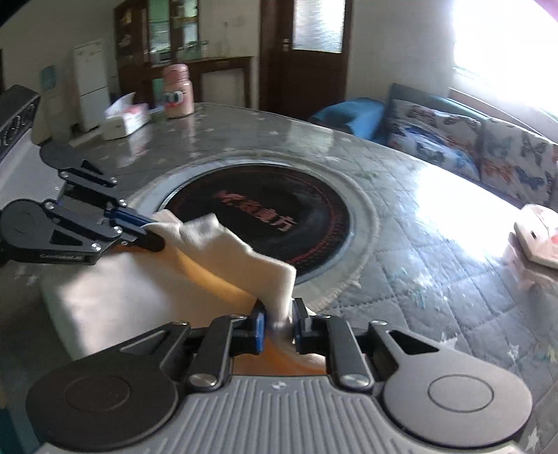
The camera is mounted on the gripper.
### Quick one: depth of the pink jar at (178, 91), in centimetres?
Depth: 55.9 cm.

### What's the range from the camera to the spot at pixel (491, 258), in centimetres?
24.4 cm or so.

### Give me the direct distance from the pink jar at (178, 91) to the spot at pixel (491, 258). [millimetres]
743 mm or so.

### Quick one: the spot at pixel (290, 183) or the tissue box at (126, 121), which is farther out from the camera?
The tissue box at (126, 121) is further away.

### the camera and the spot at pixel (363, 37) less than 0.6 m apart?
No.

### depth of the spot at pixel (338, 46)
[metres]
Roughly 1.764 m.

